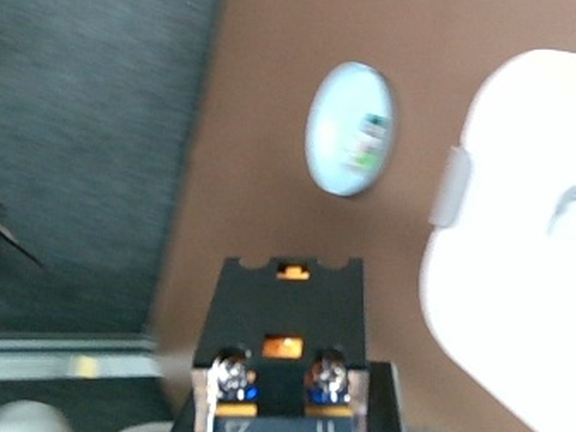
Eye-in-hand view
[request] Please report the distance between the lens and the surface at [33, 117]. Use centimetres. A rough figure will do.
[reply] approximately 141 cm
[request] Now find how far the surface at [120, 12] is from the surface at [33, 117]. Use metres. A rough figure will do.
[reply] approximately 0.28 m
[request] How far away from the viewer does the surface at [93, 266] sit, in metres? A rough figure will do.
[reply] approximately 1.57 m
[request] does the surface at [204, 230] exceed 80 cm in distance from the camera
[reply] yes
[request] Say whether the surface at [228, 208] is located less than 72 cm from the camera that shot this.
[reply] no
